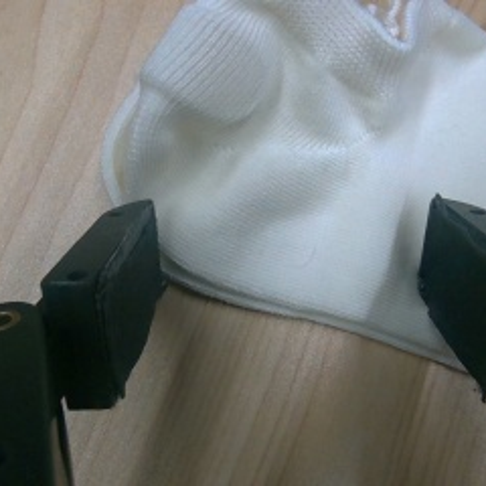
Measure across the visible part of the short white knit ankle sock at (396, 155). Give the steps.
Physical size ≈ 7.3 cm
Opposite edges: (396, 33), (396, 345)
Apparent size = 345 - 33 = 312 px
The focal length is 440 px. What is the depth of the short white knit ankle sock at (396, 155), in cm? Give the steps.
Depth = focal length · physical size / apparent size = 440 · 7.3 / 312 = 10.3 cm
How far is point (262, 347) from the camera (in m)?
0.103
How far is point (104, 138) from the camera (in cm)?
11.6
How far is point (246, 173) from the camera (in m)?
0.096
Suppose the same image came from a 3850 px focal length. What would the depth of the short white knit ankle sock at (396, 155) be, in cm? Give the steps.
Depth = focal length · physical size / apparent size = 3850 · 7.3 / 312 = 90.1 cm
